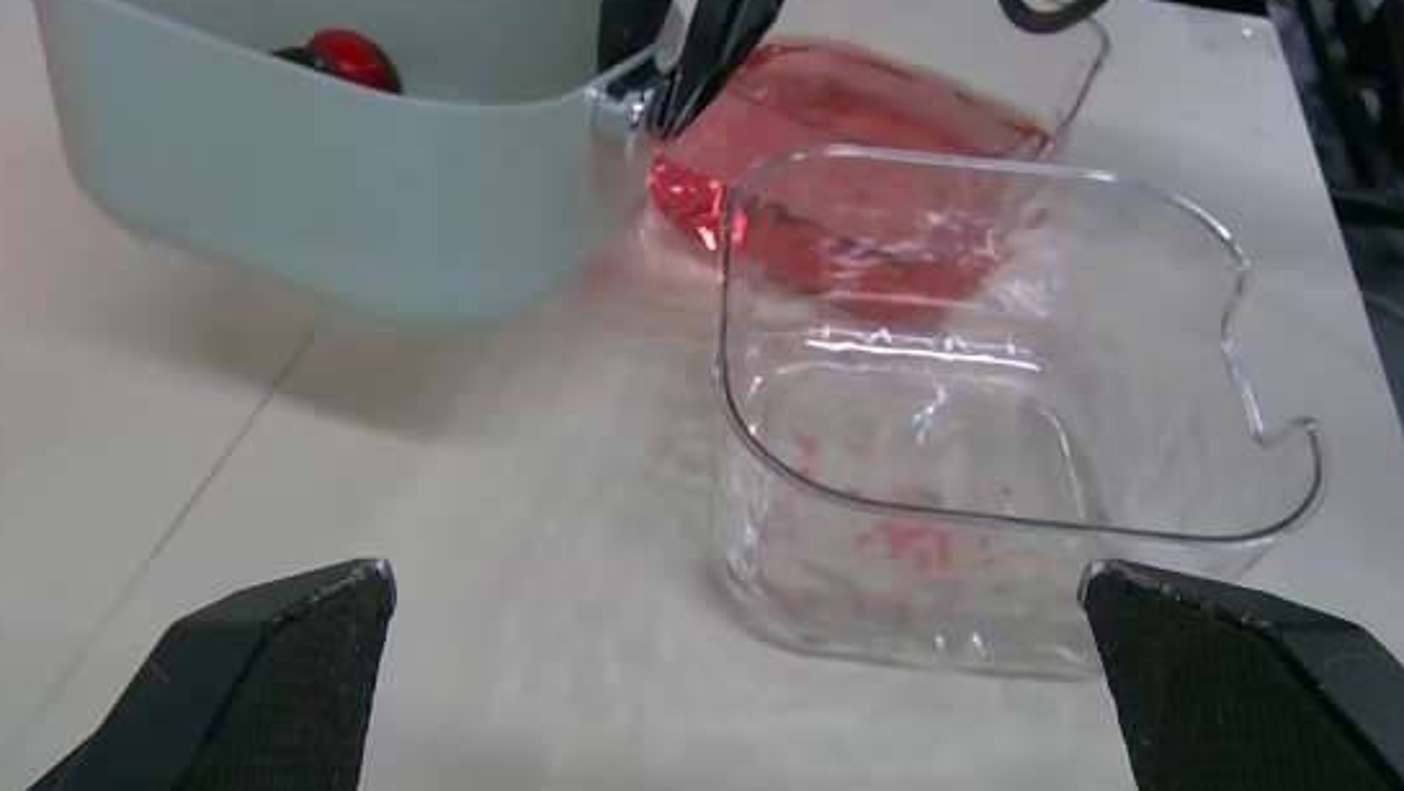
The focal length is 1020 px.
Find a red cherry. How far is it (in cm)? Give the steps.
Position in the image: (349, 52)
Edges: (317, 33), (400, 88)
Span in pixels = sqrt((400 - 317)^2 + (88 - 33)^2) = 100 px
Physical span: about 3.0 cm
Distance from the camera = focal length * physical span / span in pixels = 1020 * 3.0 / 100 = 30.6 cm
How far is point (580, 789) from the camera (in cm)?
25.7
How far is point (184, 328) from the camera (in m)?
0.360
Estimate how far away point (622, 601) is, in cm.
29.5
